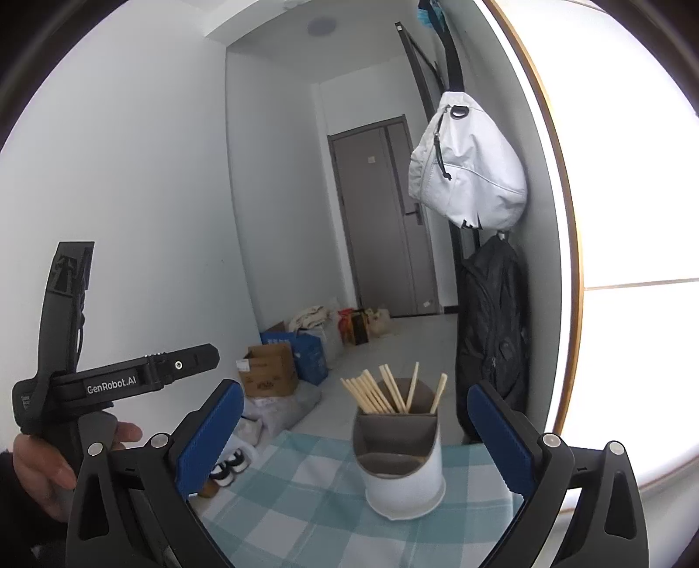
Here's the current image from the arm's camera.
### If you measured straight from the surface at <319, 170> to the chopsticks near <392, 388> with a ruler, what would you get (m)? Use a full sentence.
Between the surface at <319, 170> and the chopsticks near <392, 388>, the distance is 2.54 m.

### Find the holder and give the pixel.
<400, 463>

